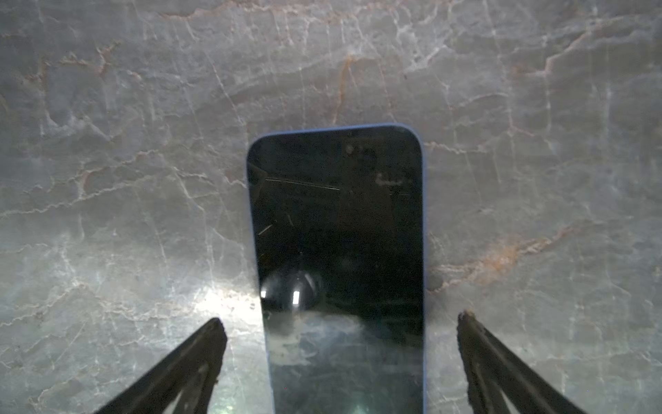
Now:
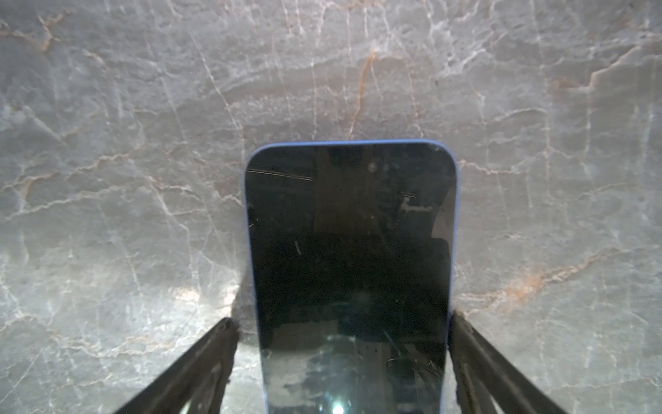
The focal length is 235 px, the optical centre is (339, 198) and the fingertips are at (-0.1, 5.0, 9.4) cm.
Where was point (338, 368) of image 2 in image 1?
[329, 330]
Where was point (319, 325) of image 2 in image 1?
[310, 290]
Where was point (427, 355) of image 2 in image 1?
[407, 319]
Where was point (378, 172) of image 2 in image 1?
[354, 153]
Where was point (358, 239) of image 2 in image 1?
[341, 212]
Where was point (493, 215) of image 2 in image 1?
[465, 191]
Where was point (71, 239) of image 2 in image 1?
[115, 220]
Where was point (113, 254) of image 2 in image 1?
[147, 231]
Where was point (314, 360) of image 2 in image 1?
[307, 322]
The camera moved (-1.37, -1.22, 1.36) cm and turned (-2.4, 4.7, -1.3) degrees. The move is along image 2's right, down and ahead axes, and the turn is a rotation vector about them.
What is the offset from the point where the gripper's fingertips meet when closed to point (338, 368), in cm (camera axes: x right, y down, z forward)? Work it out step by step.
Match in image 1: (329, 330)
Lens distortion: small
Without the rotation = (329, 330) rotated by (2.4, -4.7, 1.3) degrees = (307, 318)
Shift in y = 318 - 368 = -50 px
Pixels from centre = 318 - 198 = 120 px
Depth = (focal length * move down - pixels from centre * move ahead) / shift = (235 * (-1.22) - 120 * 1.36) / (-50) = (-286.7 - 163.2) / (-50) = -449.9 / (-50) = 9.0 cm
Right of the camera ~ 0.0 cm
Down from the camera ~ 6.1 cm
From the fingertips = (right, down, depth) - fingertips = (0.0, 6.1, 9.0) - (-0.1, 5.0, 9.4) = (0.1, 1.1, -0.4) cm
Is that point where the fingertips would close? yes
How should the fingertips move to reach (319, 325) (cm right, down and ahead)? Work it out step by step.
Match in image 1: (310, 290)
Lens distortion: small
Without the rotation = (310, 290) rotated by (2.4, -4.7, 1.3) degrees = (289, 279)
Shift in y = 279 - 325 = -46 px
Pixels from centre = 279 - 198 = 81 px
Depth = (focal length * move down - pixels from centre * move ahead) / shift = (235 * (-1.22) - 81 * 1.36) / (-46) = (-286.7 - 110.16) / (-46) = -396.86 / (-46) = 8.6 cm
Right of the camera ~ -0.8 cm
Down from the camera ~ 4.4 cm
From the fingertips = (right, down, depth) - fingertips = (-0.8, 4.4, 8.6) - (-0.1, 5.0, 9.4) = (-0.7, -0.6, -0.8) cm
Is that point where the fingertips would close? yes
